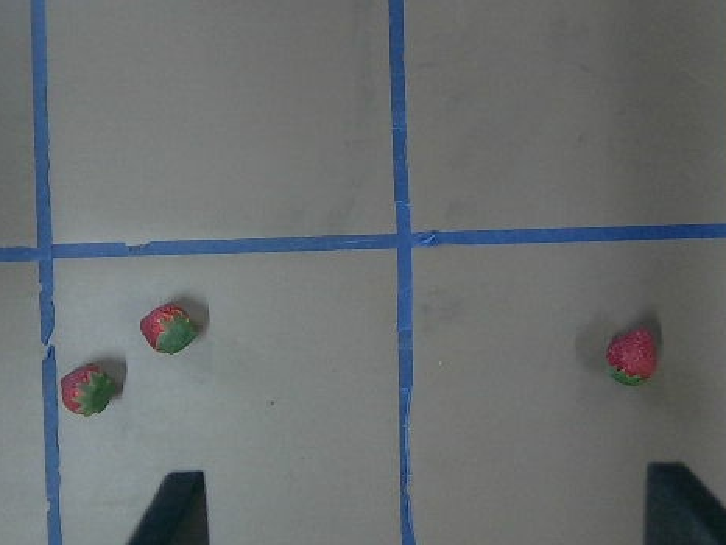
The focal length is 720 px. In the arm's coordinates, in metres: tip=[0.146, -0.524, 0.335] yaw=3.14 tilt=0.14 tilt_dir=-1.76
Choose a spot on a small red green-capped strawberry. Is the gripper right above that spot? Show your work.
Small red green-capped strawberry: pixel (169, 327)
Where the gripper would land: (378, 327)
Error right in the image ~ -0.135 m
Error up in the image ~ 0.007 m
Image right, in the arm's axes = (cos(yaw), sin(yaw)) = (cos(3.14), sin(3.14)) = (-1.000, 0.002)
Image up, in the arm's axes = (-sin(yaw), cos(yaw)) = (-0.002, -1.000)
Move = error right * image right + error up * image up = -0.135 * (-1.000, 0.002) + 0.007 * (-0.002, -1.000) = (0.135, -0.007) m
Target = tip + move = (0.146, -0.524) + (0.135, -0.007) = (0.281, -0.531) m
Distance to move = sqrt(0.135**2 + (-0.007)**2) = 0.135 m
Lined up (within 0.02 m)? 0.135 >= 0.02, so no
